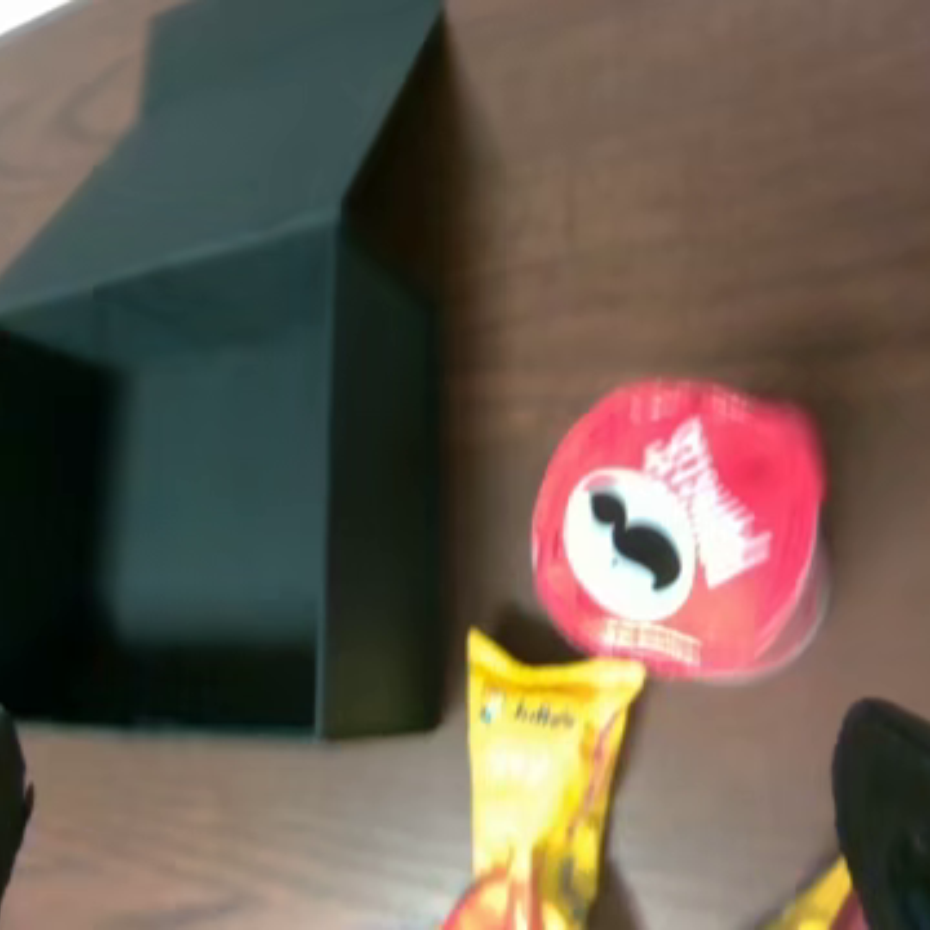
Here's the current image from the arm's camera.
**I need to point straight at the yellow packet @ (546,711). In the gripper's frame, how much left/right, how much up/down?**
Right 0.042 m and down 0.118 m.

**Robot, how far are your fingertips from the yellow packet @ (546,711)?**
0.191 m.

